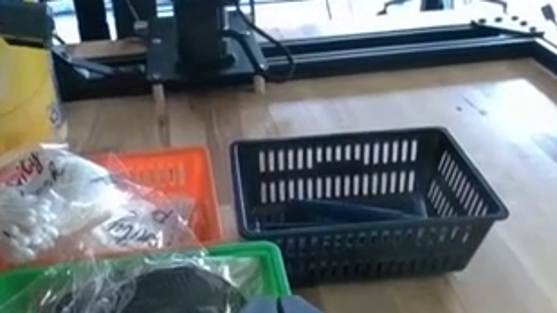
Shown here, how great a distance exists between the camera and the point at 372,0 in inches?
138.42

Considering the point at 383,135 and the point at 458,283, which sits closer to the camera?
the point at 458,283

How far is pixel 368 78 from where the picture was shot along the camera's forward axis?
653mm

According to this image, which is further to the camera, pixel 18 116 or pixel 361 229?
pixel 18 116

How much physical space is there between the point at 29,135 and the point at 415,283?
33.7cm

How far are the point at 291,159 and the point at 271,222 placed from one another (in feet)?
0.157

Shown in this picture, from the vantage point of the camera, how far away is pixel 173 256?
297 mm

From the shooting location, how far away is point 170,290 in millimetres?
281

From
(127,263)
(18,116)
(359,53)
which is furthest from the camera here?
(359,53)

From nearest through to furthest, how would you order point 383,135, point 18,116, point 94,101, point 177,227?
point 177,227 → point 383,135 → point 18,116 → point 94,101

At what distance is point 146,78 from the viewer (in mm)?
610

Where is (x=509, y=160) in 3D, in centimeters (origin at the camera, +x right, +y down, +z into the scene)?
(18.9, 0.5, 50.1)

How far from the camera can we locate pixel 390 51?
67.2 cm

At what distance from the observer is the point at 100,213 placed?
0.323 meters

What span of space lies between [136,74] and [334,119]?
217 mm

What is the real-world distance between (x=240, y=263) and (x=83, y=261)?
82 millimetres

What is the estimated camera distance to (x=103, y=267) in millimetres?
287

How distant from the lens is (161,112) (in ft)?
1.937

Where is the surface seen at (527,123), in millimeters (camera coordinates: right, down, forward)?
(226, -29, 561)

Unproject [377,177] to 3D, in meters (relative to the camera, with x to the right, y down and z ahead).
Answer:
(0.072, 0.016, 0.441)

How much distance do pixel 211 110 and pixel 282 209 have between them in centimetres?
19.4

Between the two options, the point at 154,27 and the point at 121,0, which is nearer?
the point at 154,27

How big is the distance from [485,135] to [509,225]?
0.133 meters
